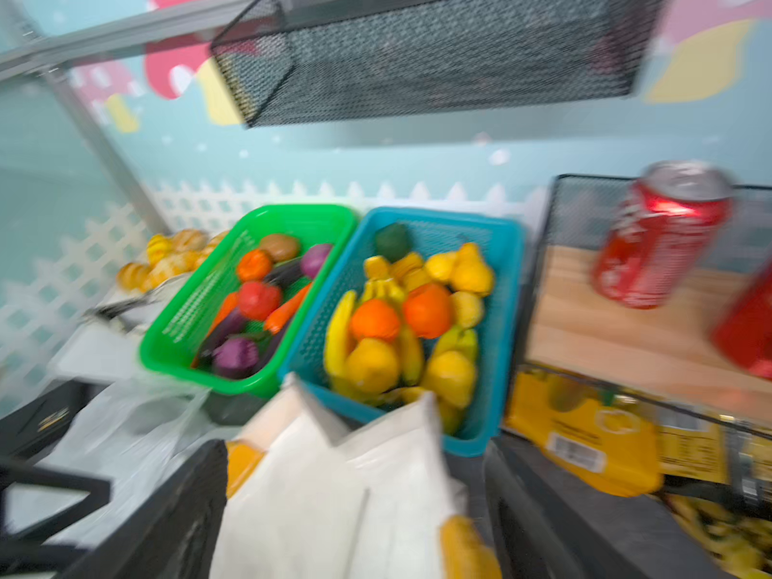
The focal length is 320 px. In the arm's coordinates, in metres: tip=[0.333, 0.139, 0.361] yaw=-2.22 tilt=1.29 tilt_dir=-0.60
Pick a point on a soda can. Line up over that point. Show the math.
Soda can: at (676, 208)
Where the gripper would land: (396, 561)
Gap right in the picture ≈ 0.231 m
Gap up in the picture ≈ 0.170 m
Picture right, in the arm's axes = (cos(yaw), sin(yaw)) = (cos(-2.22), sin(-2.22)) = (-0.605, -0.797)
Picture up, in the arm's axes = (-sin(yaw), cos(yaw)) = (0.797, -0.605)
Move = gap right · picture right + gap up · picture up = 0.231 · (-0.605, -0.797) + 0.170 · (0.797, -0.605) = (-0.004, -0.287) m
Target = tip + move = (0.333, 0.139) + (-0.004, -0.287) = (0.329, -0.148) m
Length of the move = √((-0.004)² + (-0.287)²) = 0.287 m
Already lined up (within 0.02 m)? 0.287 ≥ 0.02, so no
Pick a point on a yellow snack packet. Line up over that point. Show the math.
Yellow snack packet: at (599, 441)
Where the gripper would land: (396, 561)
Gap right in the picture ≈ 0.200 m
Gap up in the picture ≈ 0.093 m
Picture right, in the arm's axes = (cos(yaw), sin(yaw)) = (cos(-2.22), sin(-2.22)) = (-0.605, -0.797)
Picture up, in the arm's axes = (-sin(yaw), cos(yaw)) = (0.797, -0.605)
Move = gap right · picture right + gap up · picture up = 0.200 · (-0.605, -0.797) + 0.093 · (0.797, -0.605) = (-0.047, -0.216) m
Target = tip + move = (0.333, 0.139) + (-0.047, -0.216) = (0.286, -0.077) m
Length of the move = √((-0.047)² + (-0.216)²) = 0.221 m
Already lined up (within 0.02 m)? 0.221 ≥ 0.02, so no
